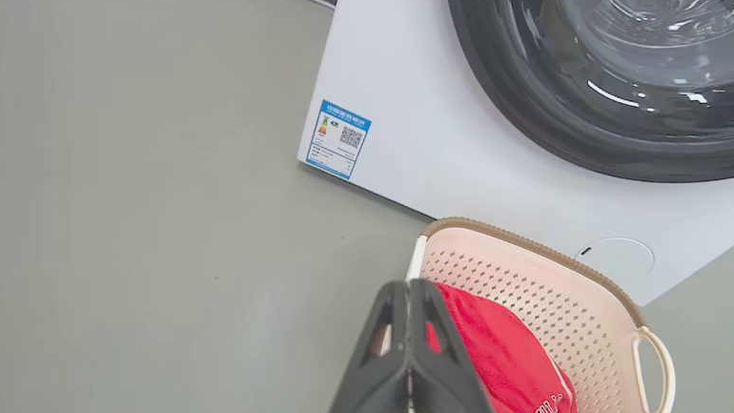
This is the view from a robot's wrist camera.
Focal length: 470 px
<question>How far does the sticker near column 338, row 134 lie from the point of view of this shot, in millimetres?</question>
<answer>654 millimetres.</answer>
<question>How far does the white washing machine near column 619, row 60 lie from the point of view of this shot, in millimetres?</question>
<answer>508 millimetres.</answer>
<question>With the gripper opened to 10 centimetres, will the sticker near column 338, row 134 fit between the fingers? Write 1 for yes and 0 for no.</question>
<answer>1</answer>
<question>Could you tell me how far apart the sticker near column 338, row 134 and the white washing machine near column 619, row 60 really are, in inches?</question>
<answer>14.4 inches.</answer>
